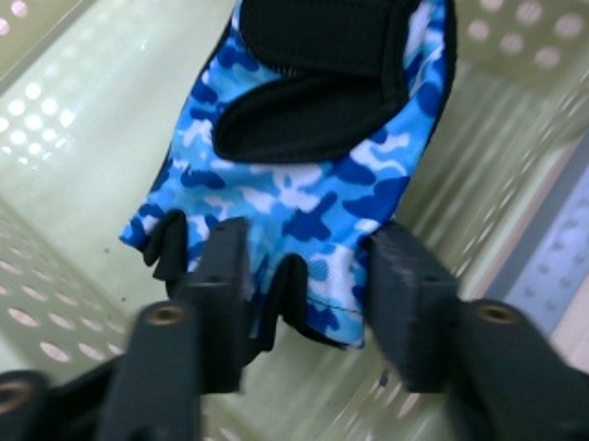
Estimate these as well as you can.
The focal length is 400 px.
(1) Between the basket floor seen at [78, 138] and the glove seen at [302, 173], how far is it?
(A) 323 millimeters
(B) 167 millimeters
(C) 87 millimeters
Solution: (B)
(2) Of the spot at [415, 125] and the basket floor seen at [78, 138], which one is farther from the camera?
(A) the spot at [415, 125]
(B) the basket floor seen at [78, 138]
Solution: (B)
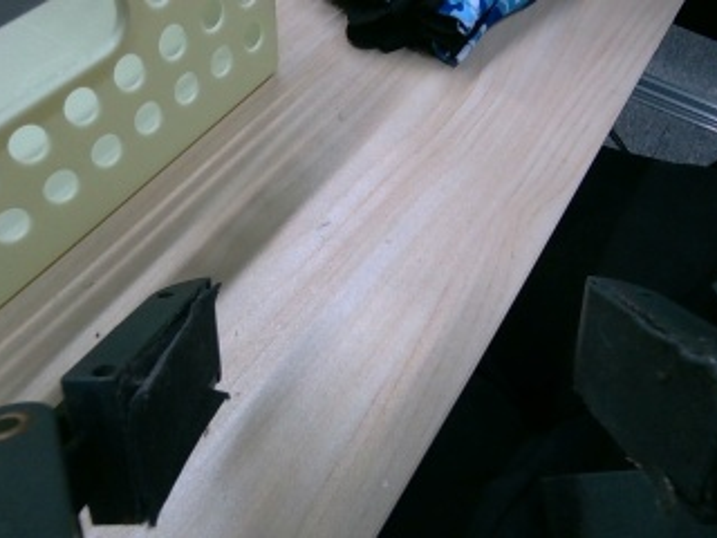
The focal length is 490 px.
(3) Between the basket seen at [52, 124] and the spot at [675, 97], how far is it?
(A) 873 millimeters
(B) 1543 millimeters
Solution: (B)
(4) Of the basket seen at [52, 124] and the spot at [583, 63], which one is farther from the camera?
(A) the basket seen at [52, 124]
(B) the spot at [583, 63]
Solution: (B)
